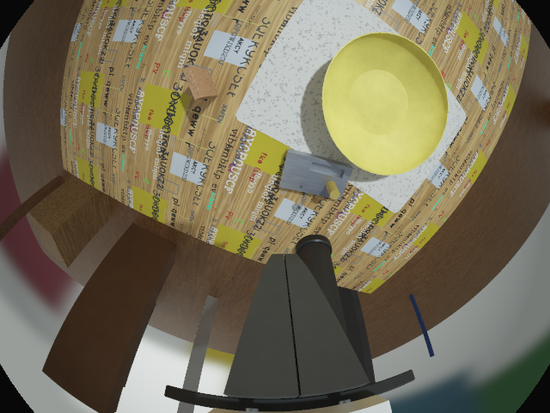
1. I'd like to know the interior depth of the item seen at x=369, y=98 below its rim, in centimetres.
5 cm.
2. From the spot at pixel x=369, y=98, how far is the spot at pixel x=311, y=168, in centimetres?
17 cm.
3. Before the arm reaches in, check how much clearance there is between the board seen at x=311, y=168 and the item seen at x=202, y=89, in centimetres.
16 cm.
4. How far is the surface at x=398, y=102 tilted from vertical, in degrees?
90°.
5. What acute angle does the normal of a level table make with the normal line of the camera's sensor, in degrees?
33°.
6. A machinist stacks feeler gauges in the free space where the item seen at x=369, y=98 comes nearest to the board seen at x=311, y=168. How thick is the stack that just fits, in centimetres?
3 cm.
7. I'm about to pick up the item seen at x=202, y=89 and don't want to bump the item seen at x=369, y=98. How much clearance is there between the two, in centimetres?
17 cm.
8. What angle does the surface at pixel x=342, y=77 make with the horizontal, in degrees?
35°.
